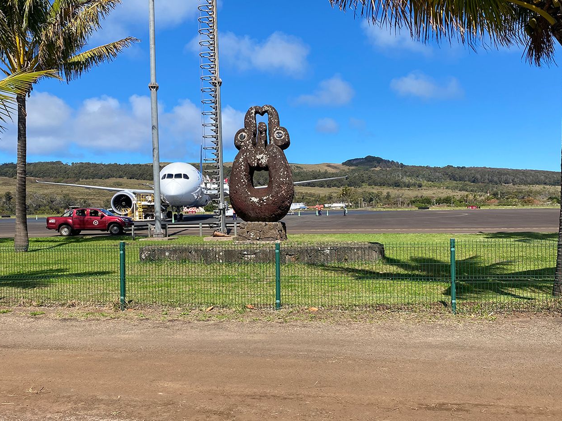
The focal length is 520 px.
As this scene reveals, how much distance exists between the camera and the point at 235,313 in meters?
9.06

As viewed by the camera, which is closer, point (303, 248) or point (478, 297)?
point (478, 297)

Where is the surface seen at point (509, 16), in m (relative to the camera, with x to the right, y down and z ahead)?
(4.54, -3.85, 10.24)

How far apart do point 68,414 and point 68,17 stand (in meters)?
18.6

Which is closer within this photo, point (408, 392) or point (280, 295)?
point (408, 392)

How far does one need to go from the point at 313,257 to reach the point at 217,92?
13.3 metres

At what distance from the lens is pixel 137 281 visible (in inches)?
480

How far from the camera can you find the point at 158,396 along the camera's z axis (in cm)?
521

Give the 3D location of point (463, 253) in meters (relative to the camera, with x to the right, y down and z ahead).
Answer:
(5.93, 1.41, 16.75)

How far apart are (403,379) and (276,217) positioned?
12038 millimetres

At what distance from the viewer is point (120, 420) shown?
4.62m

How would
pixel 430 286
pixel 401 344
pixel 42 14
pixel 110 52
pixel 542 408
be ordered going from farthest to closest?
pixel 110 52 > pixel 42 14 > pixel 430 286 > pixel 401 344 > pixel 542 408

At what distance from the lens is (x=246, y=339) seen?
744 cm

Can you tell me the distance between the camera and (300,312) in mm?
9101

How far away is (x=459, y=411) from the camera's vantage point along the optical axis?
15.5 feet

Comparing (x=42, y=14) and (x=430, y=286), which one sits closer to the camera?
(x=430, y=286)

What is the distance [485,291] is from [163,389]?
291 inches

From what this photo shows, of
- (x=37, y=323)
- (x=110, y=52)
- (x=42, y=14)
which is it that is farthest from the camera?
(x=110, y=52)

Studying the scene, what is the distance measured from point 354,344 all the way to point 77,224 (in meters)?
24.3

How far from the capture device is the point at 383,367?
6.04 m

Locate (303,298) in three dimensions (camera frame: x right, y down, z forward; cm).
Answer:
(45, 174, 1019)

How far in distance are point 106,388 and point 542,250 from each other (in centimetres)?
1343

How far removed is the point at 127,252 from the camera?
18440mm
